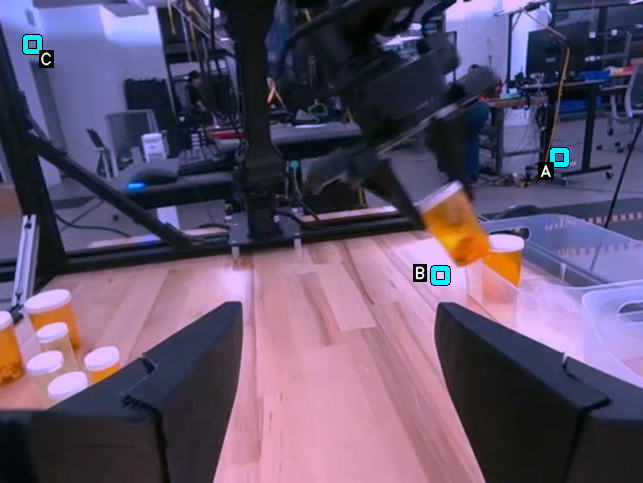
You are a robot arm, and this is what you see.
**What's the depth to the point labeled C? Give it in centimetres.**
429.9 cm

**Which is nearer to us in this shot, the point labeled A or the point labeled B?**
the point labeled B

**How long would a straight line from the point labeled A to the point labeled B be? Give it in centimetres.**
461.0 cm

